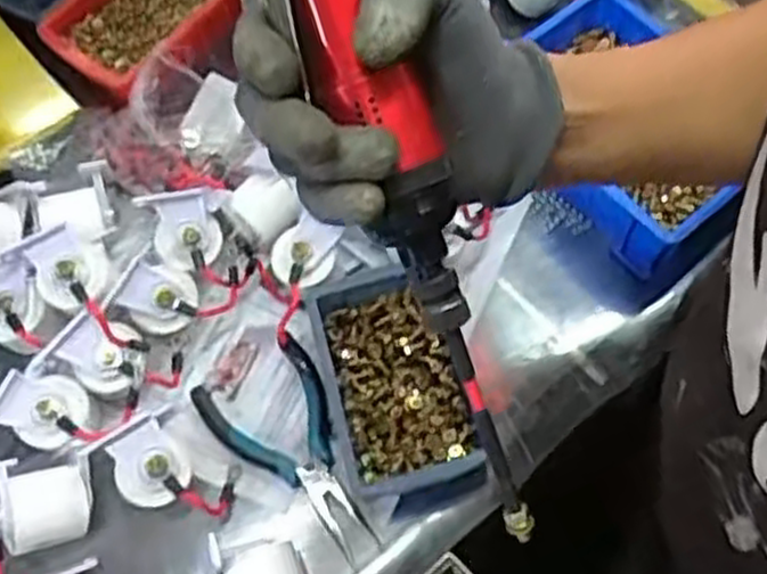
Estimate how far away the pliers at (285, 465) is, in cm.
57.0
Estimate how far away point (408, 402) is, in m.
0.556
